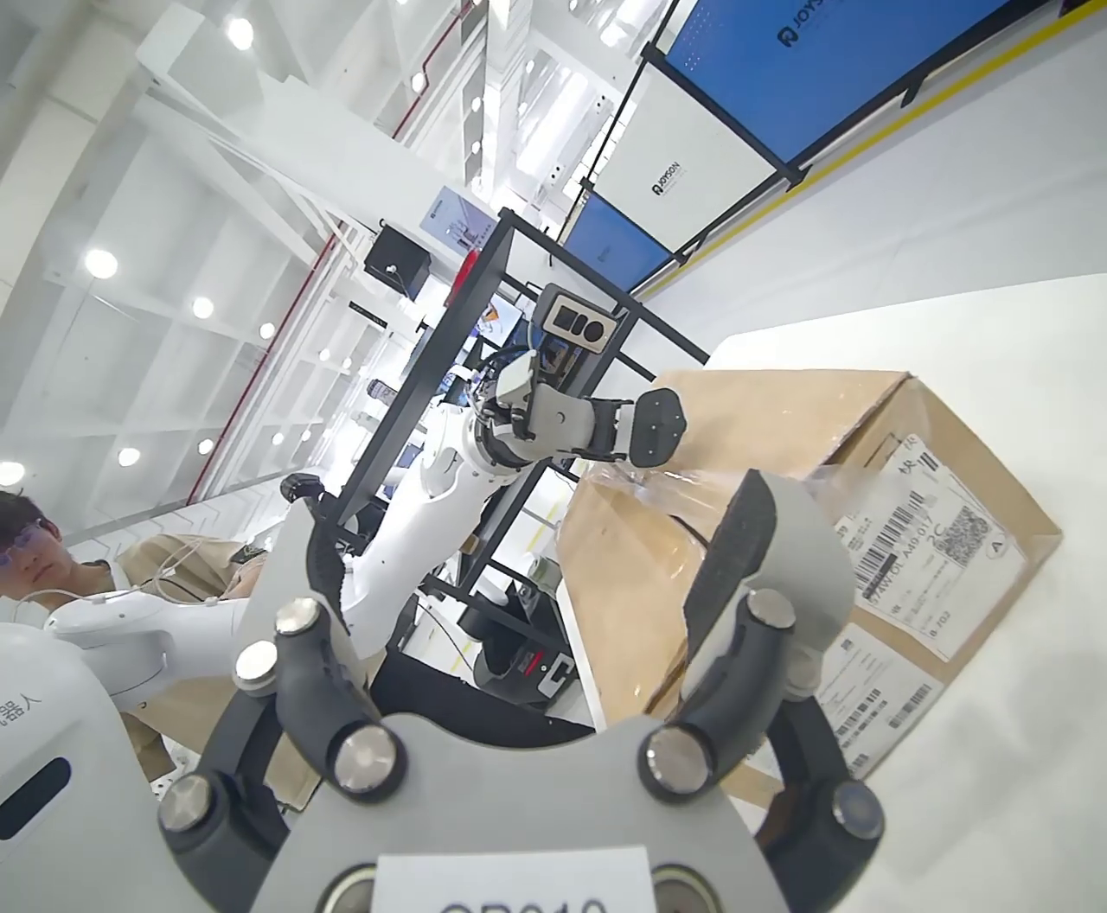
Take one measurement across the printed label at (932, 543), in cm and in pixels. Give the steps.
True size ≈ 7.9 cm
Endpoints: (876, 613), (972, 495)
Size in the image = sqrt((972 - 876)^2 + (613 - 495)^2) = 152 px
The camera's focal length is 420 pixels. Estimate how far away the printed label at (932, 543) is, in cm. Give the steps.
Distance = focal length * true size / size in the image = 420 * 7.9 / 152 = 21.8 cm
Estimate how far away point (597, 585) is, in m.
0.336
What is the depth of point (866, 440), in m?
0.190
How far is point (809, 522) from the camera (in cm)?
8.0
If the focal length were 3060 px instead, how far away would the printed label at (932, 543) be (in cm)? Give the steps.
Distance = focal length * true size / size in the image = 3060 * 7.9 / 152 = 159.0 cm
